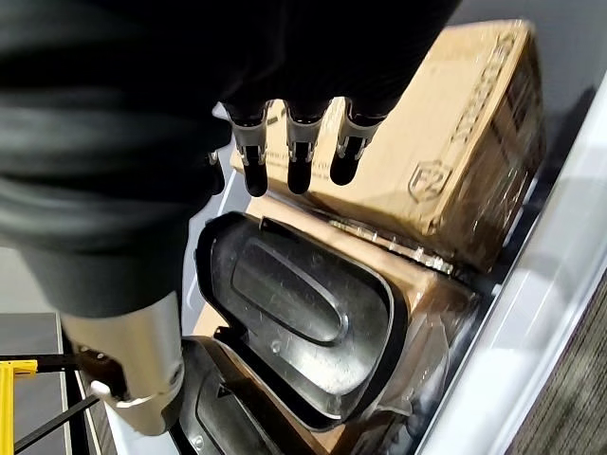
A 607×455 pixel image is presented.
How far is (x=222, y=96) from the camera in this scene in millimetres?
57

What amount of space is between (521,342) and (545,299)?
0.02 metres

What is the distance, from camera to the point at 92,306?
0.06 m

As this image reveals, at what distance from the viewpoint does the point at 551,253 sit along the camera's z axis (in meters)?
0.14

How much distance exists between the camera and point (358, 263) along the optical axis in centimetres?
22.6

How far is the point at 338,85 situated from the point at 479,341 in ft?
0.51

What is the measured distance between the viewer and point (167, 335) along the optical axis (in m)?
0.07

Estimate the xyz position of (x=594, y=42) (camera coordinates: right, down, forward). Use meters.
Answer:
(0.179, -0.118, 0.170)

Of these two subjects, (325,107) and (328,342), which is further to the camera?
(328,342)

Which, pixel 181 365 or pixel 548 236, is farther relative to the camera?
pixel 548 236

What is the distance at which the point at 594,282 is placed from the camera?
13.0cm

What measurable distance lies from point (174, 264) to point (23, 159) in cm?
3.0

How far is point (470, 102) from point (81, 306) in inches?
8.46

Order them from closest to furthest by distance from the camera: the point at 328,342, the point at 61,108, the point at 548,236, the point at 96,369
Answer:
the point at 61,108 < the point at 96,369 < the point at 548,236 < the point at 328,342

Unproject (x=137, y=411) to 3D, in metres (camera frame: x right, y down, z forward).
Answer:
(-0.040, 0.044, 0.078)

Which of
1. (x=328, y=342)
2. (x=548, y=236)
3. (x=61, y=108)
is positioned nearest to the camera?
(x=61, y=108)

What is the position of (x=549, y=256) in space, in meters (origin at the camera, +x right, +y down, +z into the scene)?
(0.122, 0.007, 0.141)

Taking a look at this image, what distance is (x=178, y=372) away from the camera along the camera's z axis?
3.13 inches

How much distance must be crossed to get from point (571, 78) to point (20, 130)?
0.882 feet

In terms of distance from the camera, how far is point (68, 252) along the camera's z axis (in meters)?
0.05

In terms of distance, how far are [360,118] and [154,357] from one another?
90 millimetres

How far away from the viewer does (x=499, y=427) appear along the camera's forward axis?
142 mm
